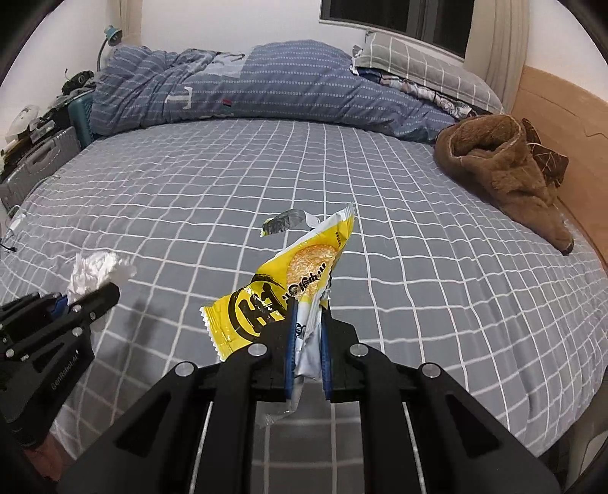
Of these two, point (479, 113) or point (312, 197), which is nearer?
point (312, 197)

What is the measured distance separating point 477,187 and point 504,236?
0.561ft

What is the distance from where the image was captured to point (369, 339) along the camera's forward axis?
20.5 cm

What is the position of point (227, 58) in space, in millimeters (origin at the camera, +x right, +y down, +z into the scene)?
(-307, -706, 622)

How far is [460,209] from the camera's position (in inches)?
15.62

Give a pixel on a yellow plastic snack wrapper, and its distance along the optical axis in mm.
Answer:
(281,288), 121 mm

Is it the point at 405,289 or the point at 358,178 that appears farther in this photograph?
the point at 358,178

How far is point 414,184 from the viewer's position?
45.5 cm

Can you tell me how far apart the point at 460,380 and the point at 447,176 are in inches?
20.35

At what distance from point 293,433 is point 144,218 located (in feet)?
1.153

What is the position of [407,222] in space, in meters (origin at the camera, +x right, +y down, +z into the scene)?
(0.153, -0.040, 0.346)

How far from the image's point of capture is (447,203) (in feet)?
1.342

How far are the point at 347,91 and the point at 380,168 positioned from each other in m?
0.361

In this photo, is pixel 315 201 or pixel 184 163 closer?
pixel 315 201

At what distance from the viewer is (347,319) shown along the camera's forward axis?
221mm

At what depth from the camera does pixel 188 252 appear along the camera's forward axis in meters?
0.263

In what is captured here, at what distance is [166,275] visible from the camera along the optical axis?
23.5 cm

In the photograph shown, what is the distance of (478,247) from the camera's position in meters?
0.314
